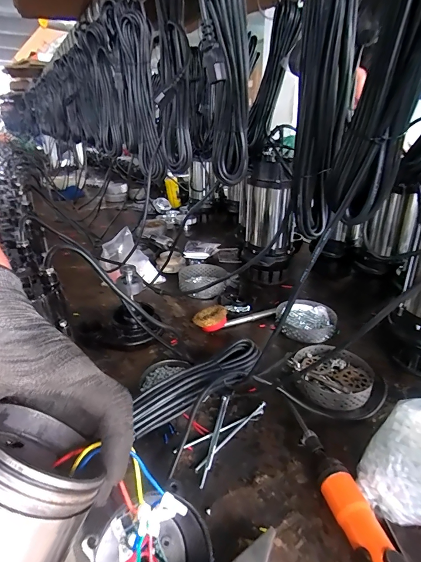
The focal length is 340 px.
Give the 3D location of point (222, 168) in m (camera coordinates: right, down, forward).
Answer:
(0.020, -0.191, 0.570)

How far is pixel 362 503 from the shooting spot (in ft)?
1.228

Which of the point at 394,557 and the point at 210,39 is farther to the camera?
the point at 210,39

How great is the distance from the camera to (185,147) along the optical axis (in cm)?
70.0

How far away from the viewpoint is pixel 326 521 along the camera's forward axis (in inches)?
15.45

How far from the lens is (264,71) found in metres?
0.861

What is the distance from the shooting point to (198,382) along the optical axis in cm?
51.3

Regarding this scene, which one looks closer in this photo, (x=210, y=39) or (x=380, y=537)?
(x=380, y=537)

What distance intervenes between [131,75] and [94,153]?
6.788ft

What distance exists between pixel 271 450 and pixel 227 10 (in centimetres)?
60.7

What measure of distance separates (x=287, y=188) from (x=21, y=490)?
0.817m

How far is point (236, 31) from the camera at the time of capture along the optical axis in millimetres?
454

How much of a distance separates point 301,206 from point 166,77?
1.443ft

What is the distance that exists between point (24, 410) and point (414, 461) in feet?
1.277

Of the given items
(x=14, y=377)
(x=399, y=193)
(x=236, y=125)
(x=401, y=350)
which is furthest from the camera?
(x=399, y=193)

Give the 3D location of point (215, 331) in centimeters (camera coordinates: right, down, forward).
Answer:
(1.1, 11.1, 74.3)

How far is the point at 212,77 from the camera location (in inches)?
16.36

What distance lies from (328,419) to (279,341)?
0.211 metres

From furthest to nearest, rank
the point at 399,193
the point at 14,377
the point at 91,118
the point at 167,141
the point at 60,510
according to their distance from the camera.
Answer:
1. the point at 91,118
2. the point at 399,193
3. the point at 167,141
4. the point at 14,377
5. the point at 60,510

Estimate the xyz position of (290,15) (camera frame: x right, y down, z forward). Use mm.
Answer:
(187, -619, 785)

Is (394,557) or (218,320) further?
(218,320)

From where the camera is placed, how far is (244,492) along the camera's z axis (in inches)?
16.56

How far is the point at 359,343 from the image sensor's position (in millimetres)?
696
